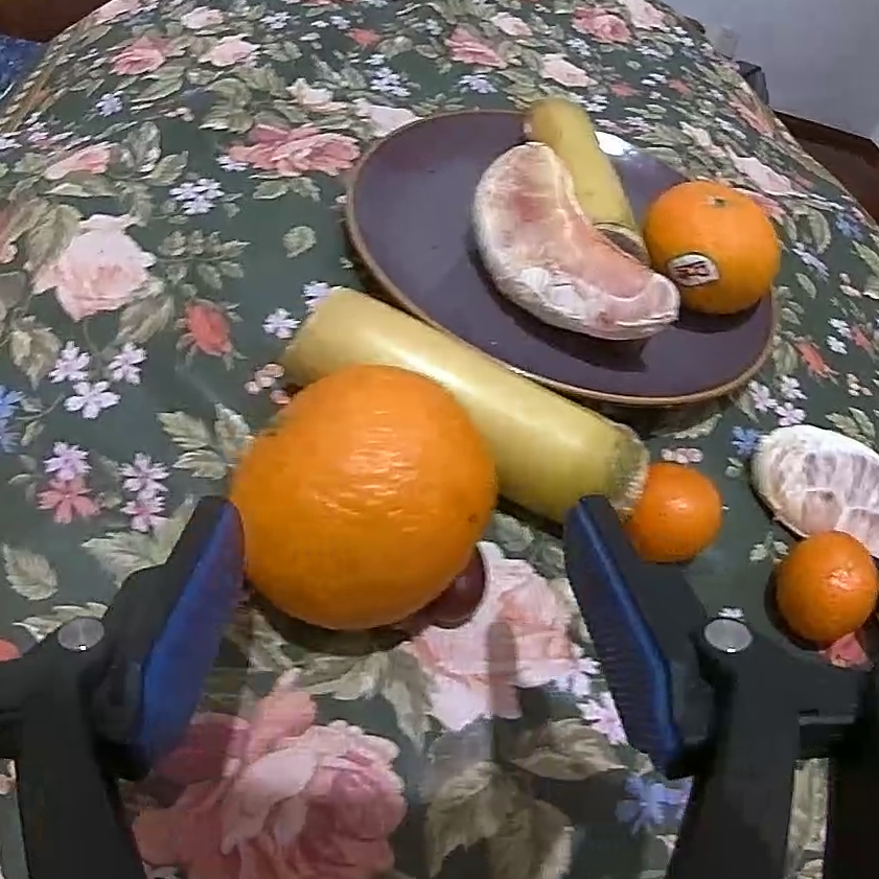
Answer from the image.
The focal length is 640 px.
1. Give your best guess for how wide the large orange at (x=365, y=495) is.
2.3 inches
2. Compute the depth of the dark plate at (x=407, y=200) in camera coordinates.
10.7 inches
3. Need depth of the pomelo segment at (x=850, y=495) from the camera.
7.5 inches
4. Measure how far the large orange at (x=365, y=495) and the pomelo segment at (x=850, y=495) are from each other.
7.2 inches
